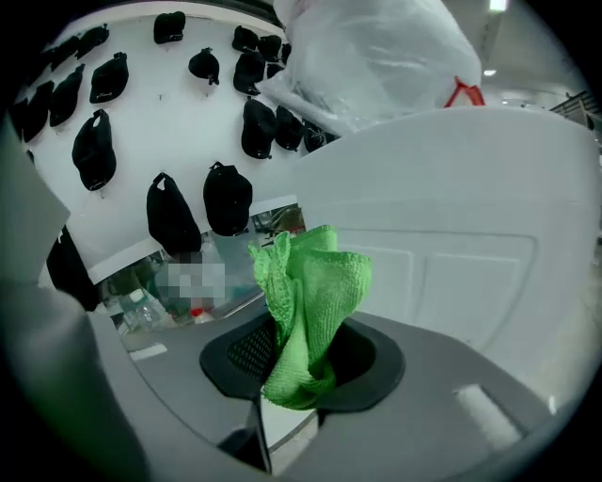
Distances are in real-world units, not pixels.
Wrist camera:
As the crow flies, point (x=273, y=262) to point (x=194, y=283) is 67 cm.
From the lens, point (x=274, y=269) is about 7 cm away.
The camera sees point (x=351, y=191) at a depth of 10 cm.
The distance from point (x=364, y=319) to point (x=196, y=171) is 56 cm.
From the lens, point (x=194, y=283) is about 52 cm away.
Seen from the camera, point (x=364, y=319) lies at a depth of 7 cm.
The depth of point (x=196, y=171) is 38 cm.
